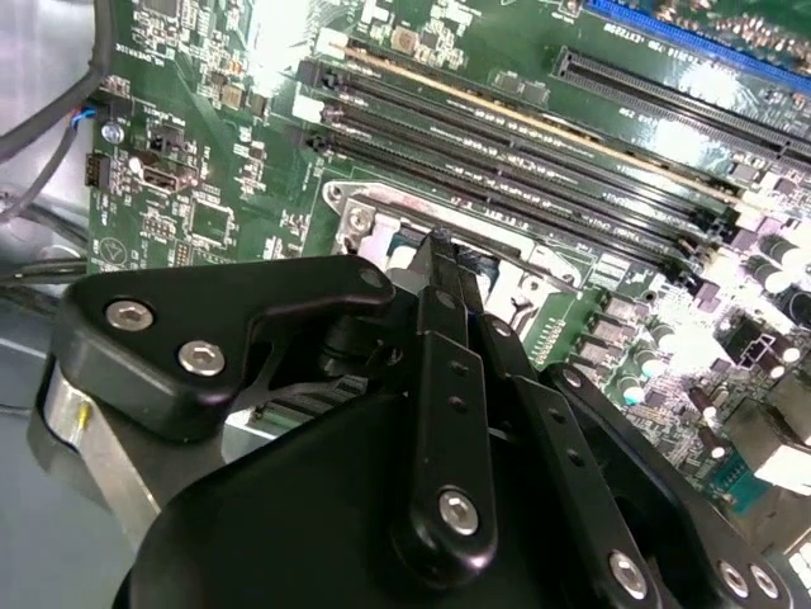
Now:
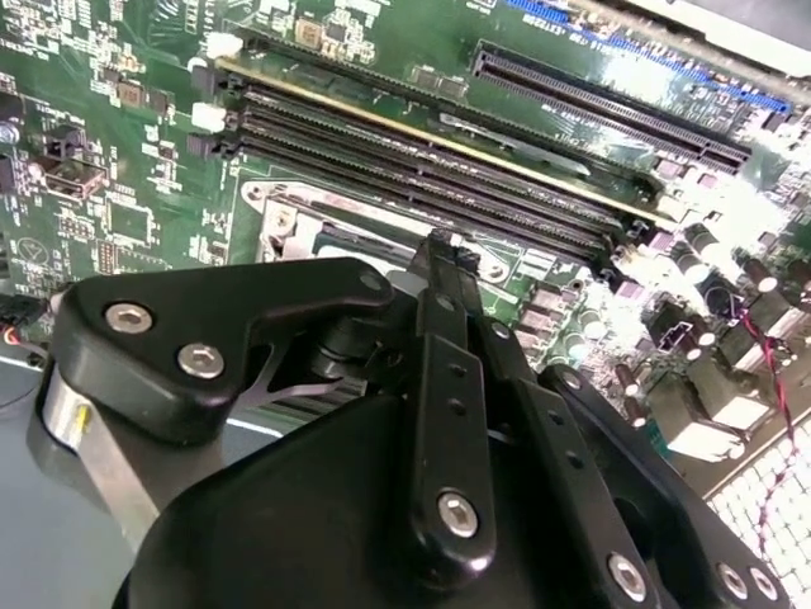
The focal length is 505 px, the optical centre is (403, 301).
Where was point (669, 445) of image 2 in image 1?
[755, 474]
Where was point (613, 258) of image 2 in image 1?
[692, 260]
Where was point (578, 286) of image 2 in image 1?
[651, 297]
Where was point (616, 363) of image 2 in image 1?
[690, 386]
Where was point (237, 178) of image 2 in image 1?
[320, 179]
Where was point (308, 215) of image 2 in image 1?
[386, 216]
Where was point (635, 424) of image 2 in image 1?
[713, 455]
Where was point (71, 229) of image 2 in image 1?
[153, 228]
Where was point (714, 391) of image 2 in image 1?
[803, 413]
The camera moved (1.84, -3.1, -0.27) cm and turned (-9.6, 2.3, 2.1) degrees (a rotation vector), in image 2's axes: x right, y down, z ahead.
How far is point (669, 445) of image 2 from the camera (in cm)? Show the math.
In image 1: (755, 474)
Lens distortion: small
Without the rotation = (755, 474) rotated by (9.6, -2.3, -2.1) degrees = (717, 369)
Shift in y = 369 - 445 = -76 px
Pixels from centre = 369 - 301 = 68 px
Depth = (focal length * move down - pixels from centre * move ahead) / shift = (505 * (-3.1) - 68 * (-0.27)) / (-76) = (-1565.5 - (-18.36)) / (-76) = -1547.14 / (-76) = 20.4 cm
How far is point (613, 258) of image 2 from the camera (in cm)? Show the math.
In image 1: (692, 260)
Lens distortion: small
Without the rotation = (692, 260) rotated by (9.6, -2.3, -2.1) degrees = (670, 164)
Shift in y = 164 - 258 = -94 px
Pixels from centre = 164 - 301 = -137 px
Depth = (focal length * move down - pixels from centre * move ahead) / shift = (505 * (-3.1) - (-137) * (-0.27)) / (-94) = (-1565.5 - 36.99) / (-94) = -1602.49 / (-94) = 17.0 cm
